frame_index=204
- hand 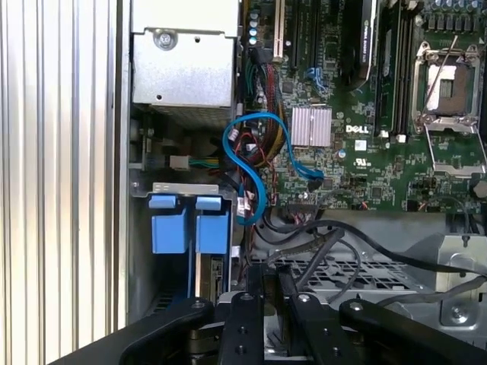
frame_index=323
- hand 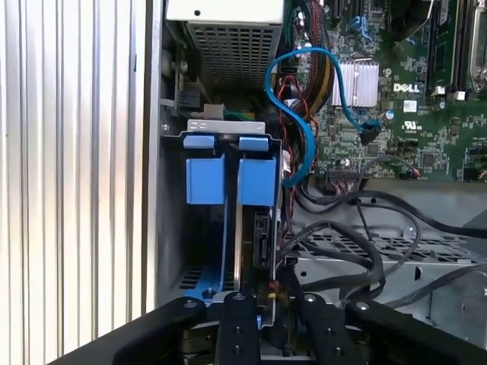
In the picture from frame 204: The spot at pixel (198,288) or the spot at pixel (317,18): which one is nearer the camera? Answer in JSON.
{"answer": "spot at pixel (198,288)"}

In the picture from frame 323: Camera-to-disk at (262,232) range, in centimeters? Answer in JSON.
{"answer_cm": 18.0}

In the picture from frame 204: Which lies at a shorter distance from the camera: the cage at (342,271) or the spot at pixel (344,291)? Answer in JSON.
{"answer": "spot at pixel (344,291)"}

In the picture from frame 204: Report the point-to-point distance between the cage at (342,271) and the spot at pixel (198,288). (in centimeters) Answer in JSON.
{"answer_cm": 17.3}

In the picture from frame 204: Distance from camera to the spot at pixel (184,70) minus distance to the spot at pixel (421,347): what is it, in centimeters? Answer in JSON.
{"answer_cm": 10.4}

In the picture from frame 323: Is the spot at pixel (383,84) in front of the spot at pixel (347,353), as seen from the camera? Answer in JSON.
{"answer": false}

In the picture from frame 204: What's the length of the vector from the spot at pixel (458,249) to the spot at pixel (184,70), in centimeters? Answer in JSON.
{"answer_cm": 27.8}

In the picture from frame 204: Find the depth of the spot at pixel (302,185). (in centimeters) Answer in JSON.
{"answer_cm": 34.1}

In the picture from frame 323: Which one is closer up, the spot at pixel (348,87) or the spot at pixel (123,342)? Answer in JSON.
{"answer": "spot at pixel (123,342)"}

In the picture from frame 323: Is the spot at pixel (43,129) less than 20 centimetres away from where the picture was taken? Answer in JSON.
{"answer": false}

